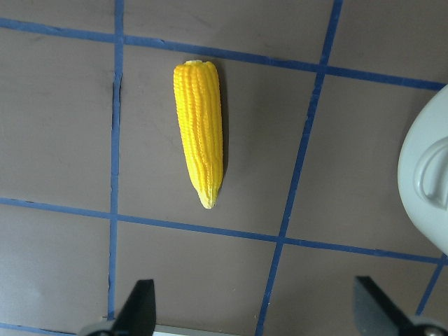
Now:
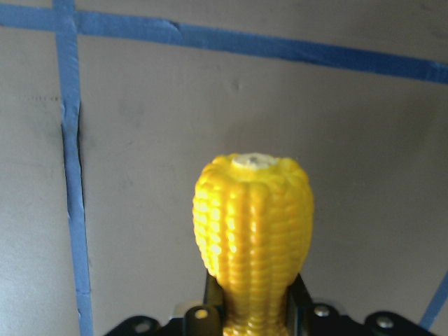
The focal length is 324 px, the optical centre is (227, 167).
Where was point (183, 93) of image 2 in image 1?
[166, 69]
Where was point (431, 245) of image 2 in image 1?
[284, 145]
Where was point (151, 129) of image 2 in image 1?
[152, 85]
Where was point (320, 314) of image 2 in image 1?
on the gripper
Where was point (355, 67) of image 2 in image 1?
[236, 58]
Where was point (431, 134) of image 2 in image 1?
[272, 88]
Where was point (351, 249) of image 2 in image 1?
[246, 147]
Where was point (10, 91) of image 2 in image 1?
[92, 68]
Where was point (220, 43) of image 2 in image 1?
[180, 48]
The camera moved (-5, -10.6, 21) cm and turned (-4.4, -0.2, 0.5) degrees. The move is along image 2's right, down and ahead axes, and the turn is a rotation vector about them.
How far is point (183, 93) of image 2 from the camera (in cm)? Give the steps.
Same point in image 1: (166, 69)
Lens distortion: small
With the camera's turn undone = (166, 69) rotated by (4.4, 0.2, -0.5) degrees = (165, 42)
Shift in y = 42 − 93 = -51 px
Pixels from centre = 42 − 167 = -125 px
Depth = (focal length × move down − pixels from centre × move ahead) ÷ shift = (324 × (-10.6) − (-125) × 21) ÷ (-51) = (-3434.4 − (-2625)) ÷ (-51) = -809.4 ÷ (-51) = 15.9 cm
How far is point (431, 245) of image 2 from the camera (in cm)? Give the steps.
Same point in image 1: (284, 145)
Lens distortion: small
With the camera's turn undone = (284, 145) rotated by (4.4, 0.2, -0.5) degrees = (285, 119)
Shift in x = 285 − 431 = -146 px
Pixels from centre = 285 − 227 = 58 px
Depth = (focal length × move right − pixels from centre × move ahead) ÷ shift = (324 × (-5) − 58 × 21) ÷ (-146) = (-1620 − 1218) ÷ (-146) = -2838 ÷ (-146) = 19.4 cm
